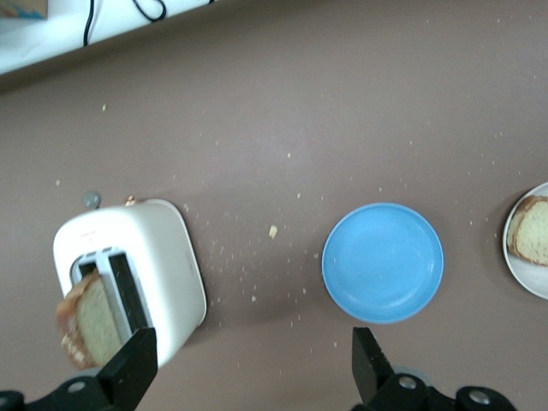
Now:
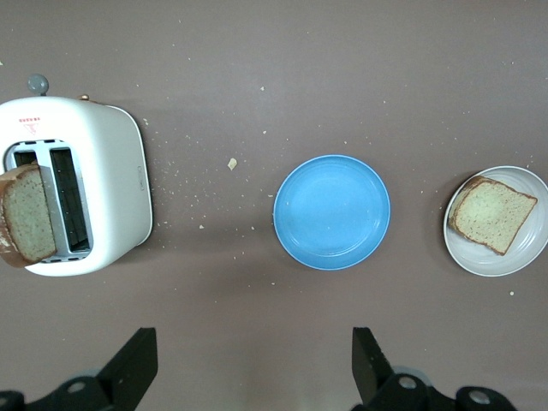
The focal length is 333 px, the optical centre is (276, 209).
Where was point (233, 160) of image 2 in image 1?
[273, 228]
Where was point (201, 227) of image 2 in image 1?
[254, 298]
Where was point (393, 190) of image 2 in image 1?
[440, 227]
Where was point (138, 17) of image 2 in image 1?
[166, 117]
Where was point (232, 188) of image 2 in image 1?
[277, 255]
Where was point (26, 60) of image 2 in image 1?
[78, 175]
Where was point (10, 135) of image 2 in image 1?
[74, 251]
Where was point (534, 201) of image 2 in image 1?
out of view
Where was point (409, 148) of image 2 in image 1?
[447, 182]
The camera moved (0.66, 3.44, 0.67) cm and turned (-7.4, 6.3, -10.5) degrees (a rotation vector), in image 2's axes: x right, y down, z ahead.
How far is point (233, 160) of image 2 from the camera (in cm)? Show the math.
Match in image 1: (273, 228)
Lens distortion: small
With the camera's turn undone = (273, 228) rotated by (7.4, -6.3, 10.5) degrees = (237, 181)
Parallax in y = 181 - 160 = 21 px
Pixels from centre = 181 - 209 = -28 px
Depth = (focal length * move down - pixels from centre * move ahead) / parallax = (333 * 3.44 - (-28) * 0.67) / 21 = (1145.52 - (-18.76)) / 21 = 1164.28 / 21 = 55.4 cm
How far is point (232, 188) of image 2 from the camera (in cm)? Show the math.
Match in image 1: (277, 255)
Lens distortion: small
With the camera's turn undone = (277, 255) rotated by (7.4, -6.3, 10.5) degrees = (236, 208)
Parallax in y = 208 - 188 = 20 px
Pixels from centre = 208 - 209 = -1 px
Depth = (focal length * move down - pixels from centre * move ahead) / parallax = (333 * 3.44 - (-1) * 0.67) / 20 = (1145.52 - (-0.67)) / 20 = 1146.19 / 20 = 57.3 cm
